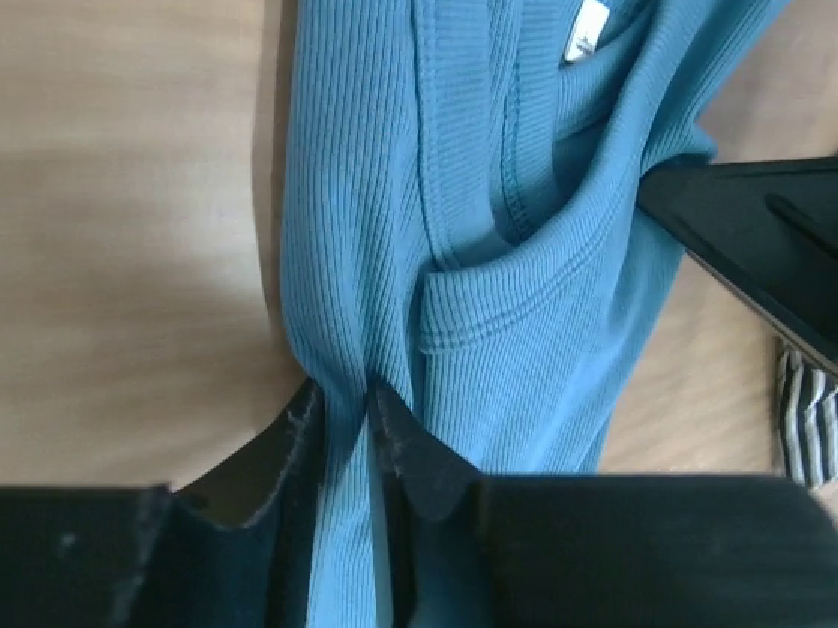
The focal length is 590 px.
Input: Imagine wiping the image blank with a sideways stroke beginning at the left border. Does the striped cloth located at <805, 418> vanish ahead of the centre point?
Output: no
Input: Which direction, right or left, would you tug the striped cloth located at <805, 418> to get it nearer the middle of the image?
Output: left
